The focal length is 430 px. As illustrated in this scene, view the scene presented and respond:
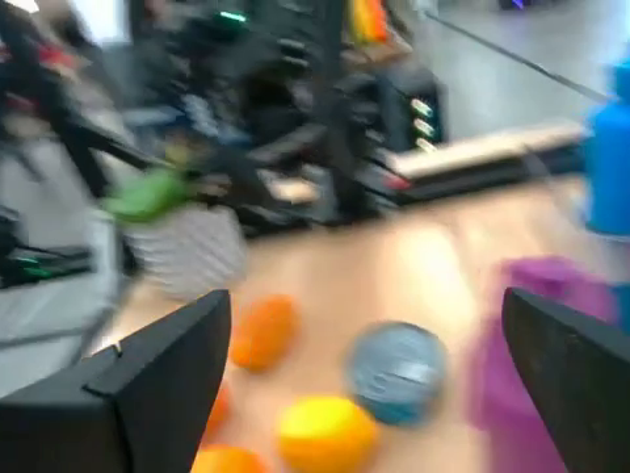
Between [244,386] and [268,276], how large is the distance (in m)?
0.182

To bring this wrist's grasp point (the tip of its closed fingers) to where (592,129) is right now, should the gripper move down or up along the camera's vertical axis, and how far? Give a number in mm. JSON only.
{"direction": "up", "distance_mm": 128}

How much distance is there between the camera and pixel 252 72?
1.229 feet

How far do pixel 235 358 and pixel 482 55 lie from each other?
4666mm

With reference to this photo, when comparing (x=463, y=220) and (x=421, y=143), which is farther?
(x=421, y=143)

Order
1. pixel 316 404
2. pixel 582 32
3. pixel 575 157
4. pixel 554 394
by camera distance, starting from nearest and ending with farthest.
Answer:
pixel 554 394, pixel 316 404, pixel 575 157, pixel 582 32

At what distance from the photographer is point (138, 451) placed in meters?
0.066

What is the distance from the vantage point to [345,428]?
0.312m

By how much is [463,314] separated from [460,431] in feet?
0.426

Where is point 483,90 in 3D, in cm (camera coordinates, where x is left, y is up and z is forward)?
(-139.3, 120.8, 344.0)

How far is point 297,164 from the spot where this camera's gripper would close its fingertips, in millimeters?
269

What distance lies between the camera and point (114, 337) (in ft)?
1.867

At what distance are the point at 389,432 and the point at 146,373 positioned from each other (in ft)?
1.059

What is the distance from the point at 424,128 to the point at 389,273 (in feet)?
6.763

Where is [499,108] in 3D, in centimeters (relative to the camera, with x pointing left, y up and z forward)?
(-133.6, 92.6, 301.4)

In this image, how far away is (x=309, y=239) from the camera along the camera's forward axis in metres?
0.636

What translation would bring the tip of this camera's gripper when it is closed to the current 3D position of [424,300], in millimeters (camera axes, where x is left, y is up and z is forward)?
(-105, -52, 354)

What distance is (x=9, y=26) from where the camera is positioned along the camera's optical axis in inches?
20.93

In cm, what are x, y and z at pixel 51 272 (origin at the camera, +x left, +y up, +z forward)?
(45.4, -6.2, 74.9)

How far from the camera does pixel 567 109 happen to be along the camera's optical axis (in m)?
2.715

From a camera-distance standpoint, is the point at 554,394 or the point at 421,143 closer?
the point at 554,394

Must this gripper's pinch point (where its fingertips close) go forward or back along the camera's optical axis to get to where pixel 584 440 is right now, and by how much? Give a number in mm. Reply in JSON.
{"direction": "back", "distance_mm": 32}

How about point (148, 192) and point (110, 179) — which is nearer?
point (148, 192)

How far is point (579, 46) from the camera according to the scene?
363.2 cm

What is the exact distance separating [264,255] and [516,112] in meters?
2.839

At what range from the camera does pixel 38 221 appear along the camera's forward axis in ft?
11.461

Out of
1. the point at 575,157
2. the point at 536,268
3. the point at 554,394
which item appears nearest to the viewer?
the point at 554,394
